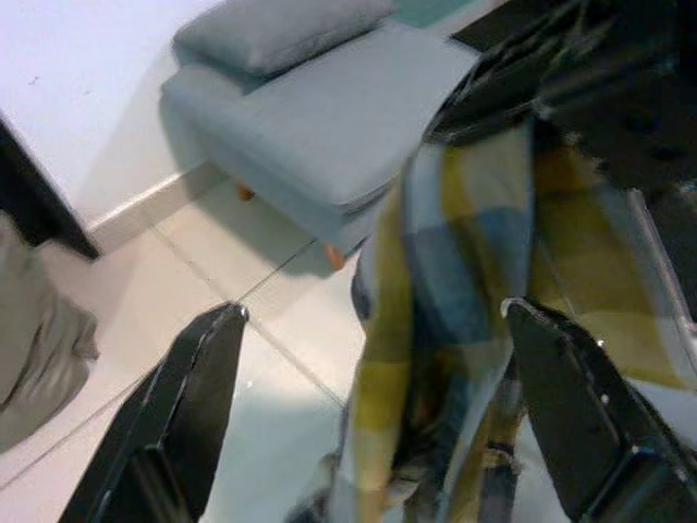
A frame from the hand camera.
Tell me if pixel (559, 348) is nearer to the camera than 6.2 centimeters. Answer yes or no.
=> no
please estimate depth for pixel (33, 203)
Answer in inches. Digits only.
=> 36.6
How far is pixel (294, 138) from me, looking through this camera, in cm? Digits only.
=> 78.9
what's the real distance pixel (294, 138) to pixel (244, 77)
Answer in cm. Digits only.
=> 19.4
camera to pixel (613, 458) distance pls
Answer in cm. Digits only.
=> 6.9
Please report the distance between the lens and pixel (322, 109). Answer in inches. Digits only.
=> 32.5
